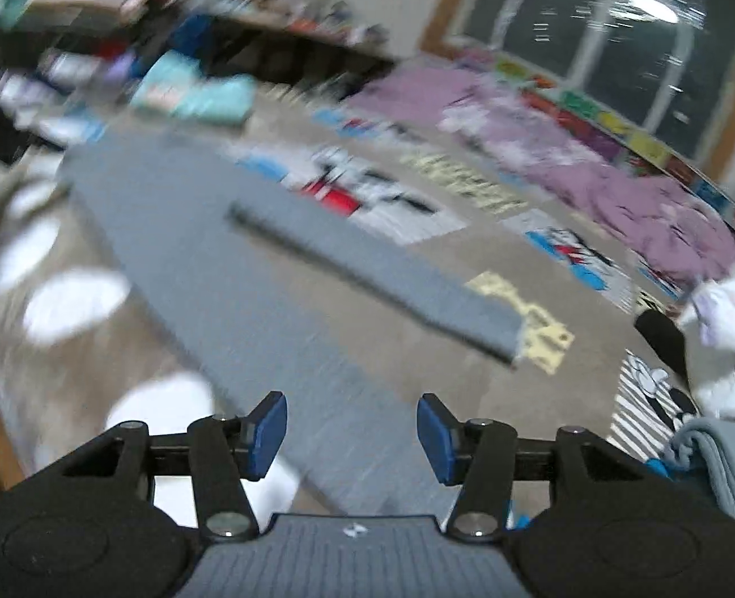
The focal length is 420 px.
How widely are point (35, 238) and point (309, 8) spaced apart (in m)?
2.090

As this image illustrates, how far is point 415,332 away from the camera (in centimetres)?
36.4

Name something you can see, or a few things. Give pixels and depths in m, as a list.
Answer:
- mat (471, 373): 0.348 m

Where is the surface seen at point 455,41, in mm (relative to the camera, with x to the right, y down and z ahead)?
(424, -1207, 1695)

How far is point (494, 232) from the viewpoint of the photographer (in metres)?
0.674

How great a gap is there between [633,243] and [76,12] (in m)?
1.543

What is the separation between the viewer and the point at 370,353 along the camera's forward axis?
1.047ft

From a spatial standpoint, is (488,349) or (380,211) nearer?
(488,349)

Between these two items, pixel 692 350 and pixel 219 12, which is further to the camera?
pixel 219 12

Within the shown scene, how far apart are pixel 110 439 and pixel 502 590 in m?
0.081

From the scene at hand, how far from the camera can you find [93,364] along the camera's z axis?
21.5 cm

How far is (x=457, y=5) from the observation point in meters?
1.679

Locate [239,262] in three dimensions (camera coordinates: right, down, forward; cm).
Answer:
(-10.7, -3.1, 34.5)

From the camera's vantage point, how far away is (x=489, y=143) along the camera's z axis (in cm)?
137.6

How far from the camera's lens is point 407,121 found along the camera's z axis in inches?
50.09

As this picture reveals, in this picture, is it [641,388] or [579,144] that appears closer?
[641,388]

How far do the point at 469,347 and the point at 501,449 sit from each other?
0.994 ft

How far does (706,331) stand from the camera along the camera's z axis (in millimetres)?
449
